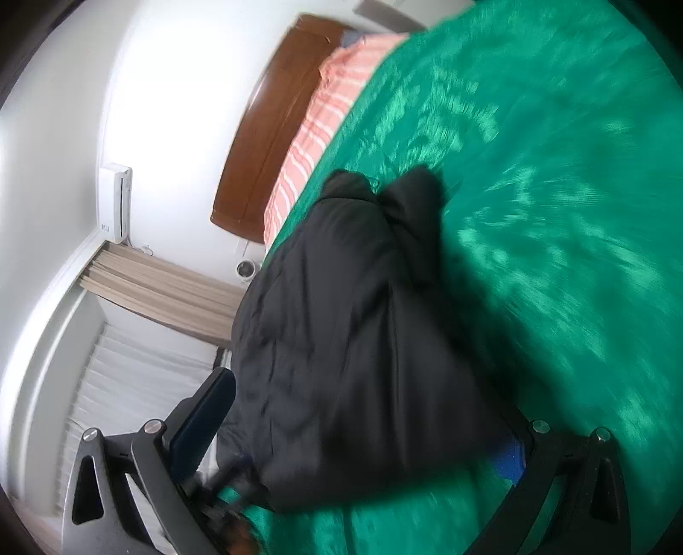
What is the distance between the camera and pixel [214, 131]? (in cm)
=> About 150 cm.
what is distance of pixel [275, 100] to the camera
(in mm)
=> Pixel [275, 100] sits about 1341 mm away.
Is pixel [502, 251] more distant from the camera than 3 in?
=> Yes
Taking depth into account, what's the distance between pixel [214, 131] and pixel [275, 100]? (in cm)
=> I get 54 cm.
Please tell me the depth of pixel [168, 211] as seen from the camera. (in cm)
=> Roughly 194 cm.
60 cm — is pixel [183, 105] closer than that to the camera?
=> No
